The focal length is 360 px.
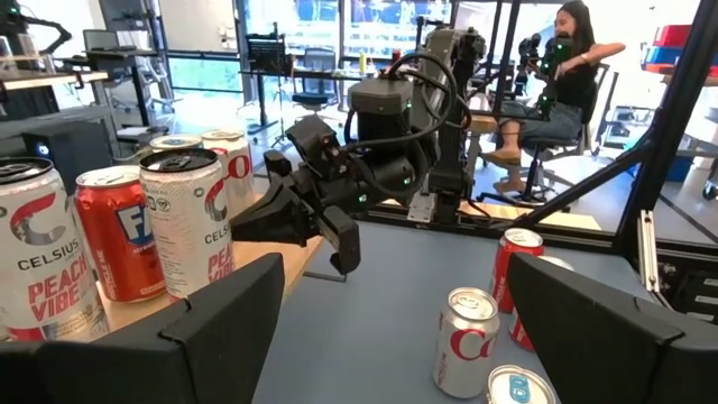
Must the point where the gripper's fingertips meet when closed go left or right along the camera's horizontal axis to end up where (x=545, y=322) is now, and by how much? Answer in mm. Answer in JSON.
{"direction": "right", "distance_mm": 34}

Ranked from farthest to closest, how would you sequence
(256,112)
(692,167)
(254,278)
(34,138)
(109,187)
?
(256,112), (692,167), (34,138), (109,187), (254,278)

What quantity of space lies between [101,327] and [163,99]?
17.395ft

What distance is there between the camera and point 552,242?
769 mm

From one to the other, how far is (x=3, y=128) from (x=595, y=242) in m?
3.882

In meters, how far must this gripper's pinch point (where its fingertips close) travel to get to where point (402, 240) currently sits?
0.675

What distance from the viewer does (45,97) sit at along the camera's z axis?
125.32 inches

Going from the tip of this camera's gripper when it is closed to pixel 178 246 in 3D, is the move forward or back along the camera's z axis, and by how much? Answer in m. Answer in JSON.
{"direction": "forward", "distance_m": 0.185}

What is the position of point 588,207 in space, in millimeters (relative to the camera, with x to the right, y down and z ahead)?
(1640, 14, 2620)

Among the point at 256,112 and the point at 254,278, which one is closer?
the point at 254,278

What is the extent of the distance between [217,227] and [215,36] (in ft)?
17.240

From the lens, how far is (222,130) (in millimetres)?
479

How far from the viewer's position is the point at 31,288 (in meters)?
0.253

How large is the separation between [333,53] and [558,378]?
435.1 centimetres

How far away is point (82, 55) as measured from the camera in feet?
11.475

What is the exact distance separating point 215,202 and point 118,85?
176.47 inches

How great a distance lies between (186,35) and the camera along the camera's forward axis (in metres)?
4.765

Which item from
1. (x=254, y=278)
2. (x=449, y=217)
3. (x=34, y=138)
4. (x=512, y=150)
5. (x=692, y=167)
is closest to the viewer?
(x=254, y=278)

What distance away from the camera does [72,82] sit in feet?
10.167

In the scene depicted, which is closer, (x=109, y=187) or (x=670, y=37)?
(x=109, y=187)

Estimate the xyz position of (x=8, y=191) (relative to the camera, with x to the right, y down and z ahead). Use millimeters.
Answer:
(-220, -9, 223)

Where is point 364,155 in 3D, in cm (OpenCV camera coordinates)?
(0.1, -5.1, 37.1)

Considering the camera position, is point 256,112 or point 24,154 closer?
point 24,154

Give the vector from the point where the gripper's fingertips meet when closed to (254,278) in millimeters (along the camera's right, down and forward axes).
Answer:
(-36, -2, -24)

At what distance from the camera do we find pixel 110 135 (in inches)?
129.86

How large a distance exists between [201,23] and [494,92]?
4.173m

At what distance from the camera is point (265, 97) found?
439.9 cm
